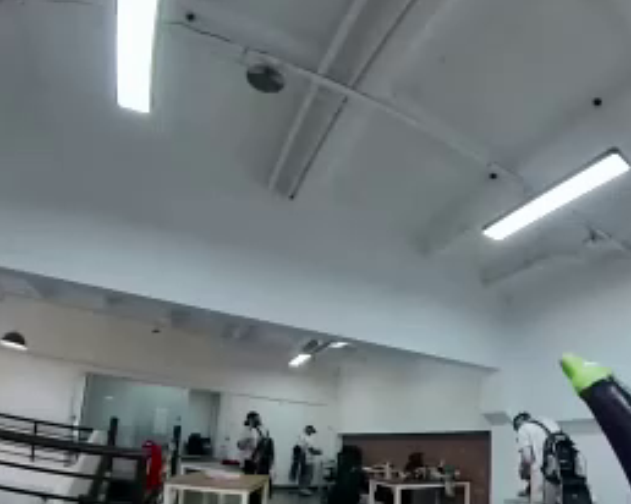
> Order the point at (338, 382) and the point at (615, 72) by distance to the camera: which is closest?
The point at (615, 72)
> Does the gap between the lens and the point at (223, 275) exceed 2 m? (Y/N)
Y
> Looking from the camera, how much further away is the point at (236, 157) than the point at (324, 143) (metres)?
0.59 m
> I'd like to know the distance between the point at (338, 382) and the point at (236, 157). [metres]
4.08 m
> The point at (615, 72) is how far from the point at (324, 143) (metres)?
2.23 m
